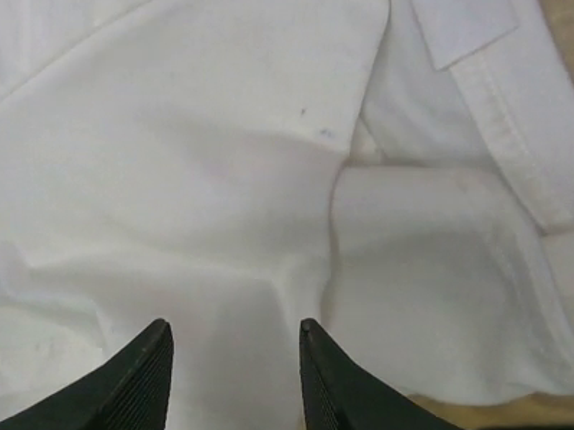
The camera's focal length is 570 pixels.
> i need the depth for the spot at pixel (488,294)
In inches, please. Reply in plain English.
The spot at pixel (488,294) is at a depth of 7.0 inches.
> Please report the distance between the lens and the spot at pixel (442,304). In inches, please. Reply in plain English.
The distance between the lens and the spot at pixel (442,304) is 7.6 inches.
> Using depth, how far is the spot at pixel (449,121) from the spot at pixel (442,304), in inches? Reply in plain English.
Taking depth into account, the spot at pixel (449,121) and the spot at pixel (442,304) are 2.4 inches apart.
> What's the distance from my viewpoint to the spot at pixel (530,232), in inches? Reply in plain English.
From where the picture was taken, the spot at pixel (530,232) is about 6.2 inches away.
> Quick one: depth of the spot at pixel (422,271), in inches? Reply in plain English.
From where the picture was taken, the spot at pixel (422,271) is about 7.6 inches away.
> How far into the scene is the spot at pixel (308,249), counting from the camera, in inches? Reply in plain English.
Looking through the camera, the spot at pixel (308,249) is about 7.9 inches away.
